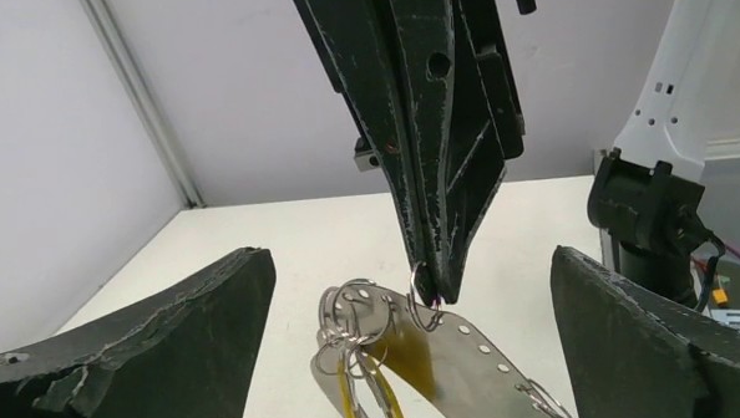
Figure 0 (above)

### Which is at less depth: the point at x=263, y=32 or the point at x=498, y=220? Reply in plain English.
The point at x=498, y=220, it seems.

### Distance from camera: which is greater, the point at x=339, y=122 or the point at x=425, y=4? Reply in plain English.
Farther: the point at x=339, y=122

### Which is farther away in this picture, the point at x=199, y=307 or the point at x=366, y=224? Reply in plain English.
The point at x=366, y=224 is more distant.

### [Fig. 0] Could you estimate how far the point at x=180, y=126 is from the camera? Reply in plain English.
It's about 95.0 cm away.

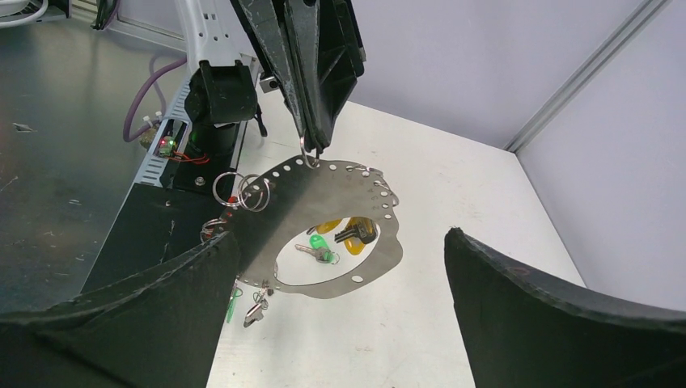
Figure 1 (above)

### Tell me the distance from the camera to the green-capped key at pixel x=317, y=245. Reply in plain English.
Estimated at 51.1 cm.

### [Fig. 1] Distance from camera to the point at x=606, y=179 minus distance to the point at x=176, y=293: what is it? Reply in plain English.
61.5 cm more distance.

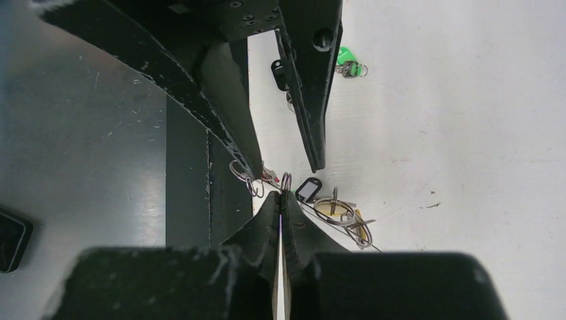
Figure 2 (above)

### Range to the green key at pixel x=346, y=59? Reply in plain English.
Estimated at 38.9 cm.

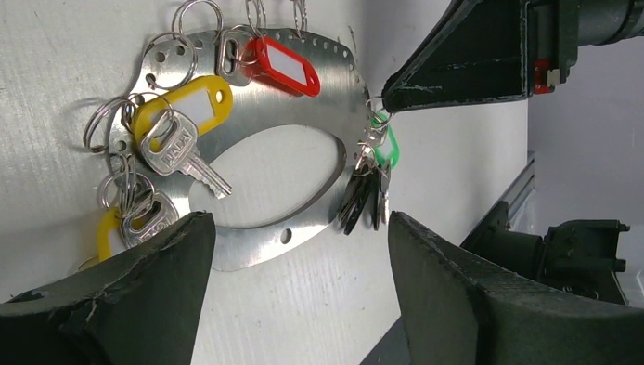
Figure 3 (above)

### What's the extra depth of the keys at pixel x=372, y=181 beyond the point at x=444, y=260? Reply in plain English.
The keys at pixel x=372, y=181 sit 18.9 cm further back.

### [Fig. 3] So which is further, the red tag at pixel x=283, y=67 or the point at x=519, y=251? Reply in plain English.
That's the point at x=519, y=251.

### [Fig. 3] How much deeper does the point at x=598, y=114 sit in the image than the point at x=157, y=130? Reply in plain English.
Depth difference is 49.9 cm.

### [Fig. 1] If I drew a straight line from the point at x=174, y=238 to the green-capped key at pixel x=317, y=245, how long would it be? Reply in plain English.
It comes to 19.1 cm.

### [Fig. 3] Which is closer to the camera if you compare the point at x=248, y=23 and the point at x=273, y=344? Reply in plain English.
Going with the point at x=248, y=23.

